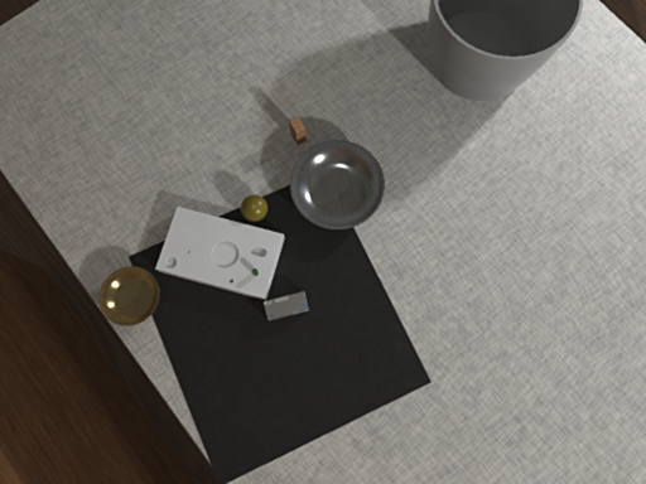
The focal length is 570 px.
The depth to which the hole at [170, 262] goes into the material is 0.4 cm.
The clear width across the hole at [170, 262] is 1.8 cm.
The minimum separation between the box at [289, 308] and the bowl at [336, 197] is 10.3 cm.
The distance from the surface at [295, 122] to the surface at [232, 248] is 22.5 cm.
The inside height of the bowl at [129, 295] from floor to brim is 2.1 cm.
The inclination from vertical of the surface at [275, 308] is 89°.
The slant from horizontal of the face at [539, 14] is 81°.
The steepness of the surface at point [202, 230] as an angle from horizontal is 0°.
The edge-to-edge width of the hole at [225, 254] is 4.3 cm.
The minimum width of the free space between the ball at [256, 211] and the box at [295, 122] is 11.3 cm.
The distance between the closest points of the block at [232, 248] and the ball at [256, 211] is 0.8 cm.
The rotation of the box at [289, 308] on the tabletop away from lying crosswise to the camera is 14°.
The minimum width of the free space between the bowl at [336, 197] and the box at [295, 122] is 2.8 cm.
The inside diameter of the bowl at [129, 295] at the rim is 9.0 cm.
